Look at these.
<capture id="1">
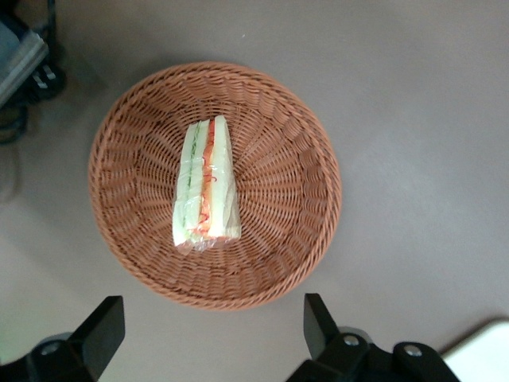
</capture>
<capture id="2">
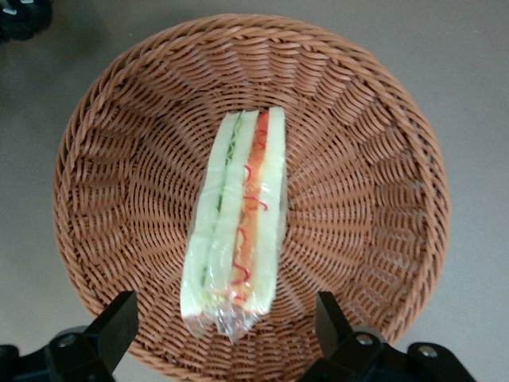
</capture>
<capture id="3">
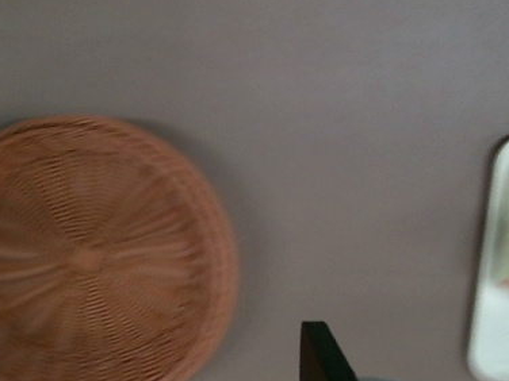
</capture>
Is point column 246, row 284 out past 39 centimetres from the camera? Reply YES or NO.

YES.

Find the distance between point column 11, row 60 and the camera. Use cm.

Around 49.5 centimetres.

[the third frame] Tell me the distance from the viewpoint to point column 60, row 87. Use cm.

I'd estimate 50.3 centimetres.

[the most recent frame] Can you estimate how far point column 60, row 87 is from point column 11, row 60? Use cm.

About 5.5 centimetres.

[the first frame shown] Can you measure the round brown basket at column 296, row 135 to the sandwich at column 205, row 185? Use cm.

Best guess: 11.9 centimetres.

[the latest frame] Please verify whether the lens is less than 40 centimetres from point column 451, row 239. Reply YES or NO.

NO.

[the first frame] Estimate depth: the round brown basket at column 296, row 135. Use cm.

Approximately 35.0 centimetres.

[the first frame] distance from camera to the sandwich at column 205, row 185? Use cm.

Around 31.1 centimetres.

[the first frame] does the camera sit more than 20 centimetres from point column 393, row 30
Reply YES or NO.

YES.

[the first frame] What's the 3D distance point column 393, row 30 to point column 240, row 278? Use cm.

That's roughly 35.0 centimetres.

